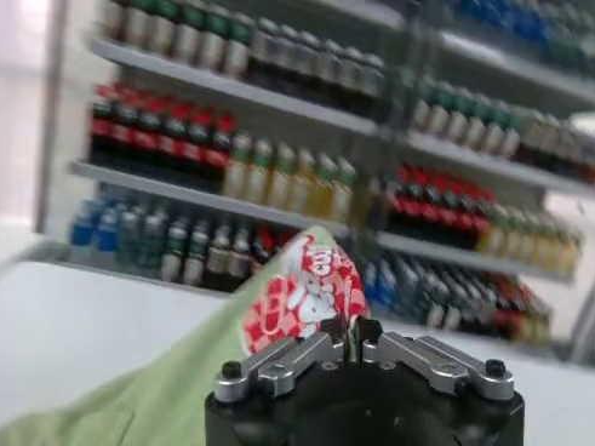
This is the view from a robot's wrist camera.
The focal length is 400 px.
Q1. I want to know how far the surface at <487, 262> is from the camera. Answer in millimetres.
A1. roughly 1444 millimetres

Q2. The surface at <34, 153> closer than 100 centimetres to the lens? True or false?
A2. false

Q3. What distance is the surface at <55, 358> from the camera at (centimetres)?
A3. roughly 39.2 centimetres

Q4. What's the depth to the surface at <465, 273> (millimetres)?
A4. roughly 1691 millimetres

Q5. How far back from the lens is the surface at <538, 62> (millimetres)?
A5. roughly 1369 millimetres

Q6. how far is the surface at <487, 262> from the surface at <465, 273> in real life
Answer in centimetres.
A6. roughly 25.8 centimetres

